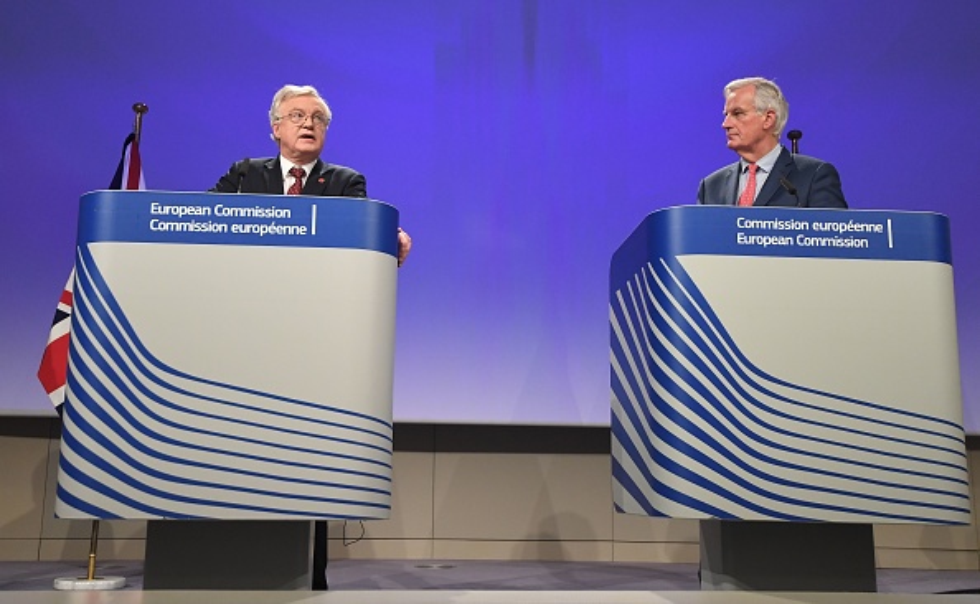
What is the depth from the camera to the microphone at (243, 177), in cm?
244.3
